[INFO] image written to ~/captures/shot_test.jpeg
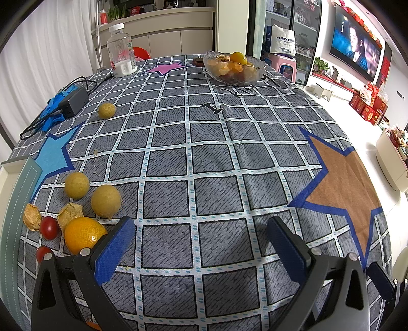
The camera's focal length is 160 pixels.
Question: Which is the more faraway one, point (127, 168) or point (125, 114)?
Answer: Point (125, 114).

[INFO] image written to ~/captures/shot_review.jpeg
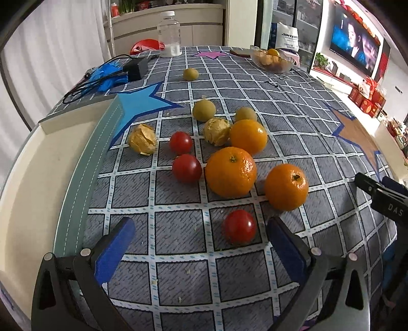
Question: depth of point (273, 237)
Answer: 9.4 centimeters.

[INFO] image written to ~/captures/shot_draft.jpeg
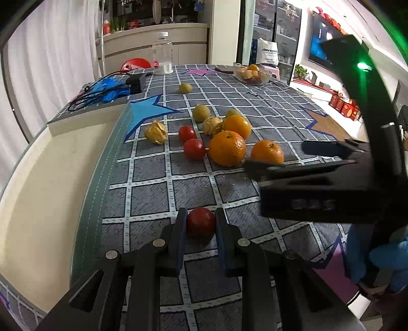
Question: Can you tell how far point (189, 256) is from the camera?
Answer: 10.6 centimeters.

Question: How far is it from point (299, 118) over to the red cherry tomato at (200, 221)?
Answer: 30.5 centimeters.

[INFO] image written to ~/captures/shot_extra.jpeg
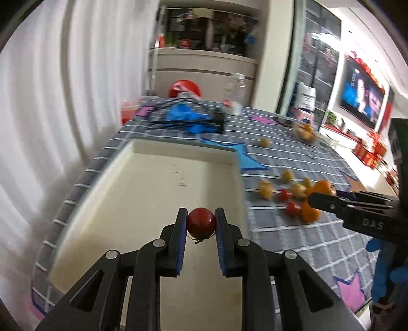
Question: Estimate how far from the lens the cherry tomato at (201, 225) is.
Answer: 10.6 centimeters.

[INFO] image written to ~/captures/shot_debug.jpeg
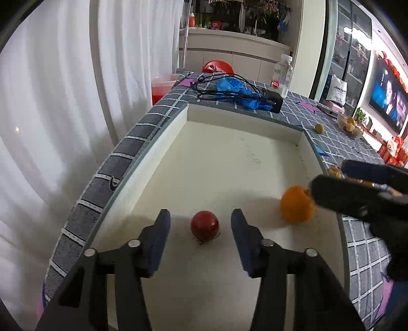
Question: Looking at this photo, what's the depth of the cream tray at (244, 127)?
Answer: 24.3 centimeters.

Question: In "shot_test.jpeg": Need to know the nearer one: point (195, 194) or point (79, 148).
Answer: Point (195, 194).

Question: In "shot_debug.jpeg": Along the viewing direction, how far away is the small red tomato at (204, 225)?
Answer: 11.5 centimeters.

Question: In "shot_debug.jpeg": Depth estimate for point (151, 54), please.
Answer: 88.1 centimeters.

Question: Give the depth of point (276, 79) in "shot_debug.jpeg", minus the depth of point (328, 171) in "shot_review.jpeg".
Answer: 27.7 centimeters.

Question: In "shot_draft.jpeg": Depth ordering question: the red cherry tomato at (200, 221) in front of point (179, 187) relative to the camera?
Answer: Yes.

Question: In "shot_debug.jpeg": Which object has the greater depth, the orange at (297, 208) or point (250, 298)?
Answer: The orange at (297, 208).

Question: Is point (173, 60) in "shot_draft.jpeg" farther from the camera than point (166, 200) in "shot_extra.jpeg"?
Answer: Yes.

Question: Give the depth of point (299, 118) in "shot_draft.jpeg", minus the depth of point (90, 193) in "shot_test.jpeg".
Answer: 14.3 centimeters.

